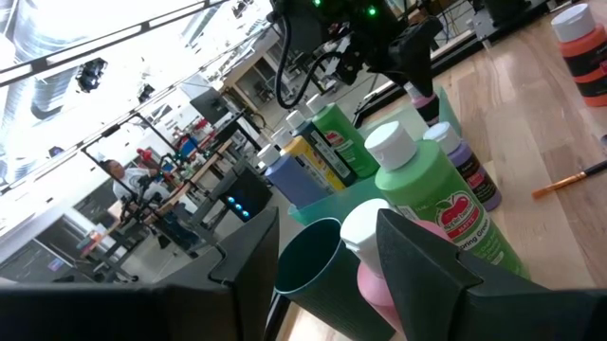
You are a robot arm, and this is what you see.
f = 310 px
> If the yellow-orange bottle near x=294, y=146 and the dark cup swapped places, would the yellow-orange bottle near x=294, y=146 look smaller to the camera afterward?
no
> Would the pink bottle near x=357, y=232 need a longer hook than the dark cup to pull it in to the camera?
no
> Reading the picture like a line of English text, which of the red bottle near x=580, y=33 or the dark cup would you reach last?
the red bottle
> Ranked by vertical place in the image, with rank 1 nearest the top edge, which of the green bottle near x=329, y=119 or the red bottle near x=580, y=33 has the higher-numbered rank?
the green bottle
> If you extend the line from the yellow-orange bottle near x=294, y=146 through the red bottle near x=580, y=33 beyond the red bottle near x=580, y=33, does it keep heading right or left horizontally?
right
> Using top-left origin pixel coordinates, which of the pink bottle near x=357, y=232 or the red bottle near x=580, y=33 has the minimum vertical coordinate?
the red bottle
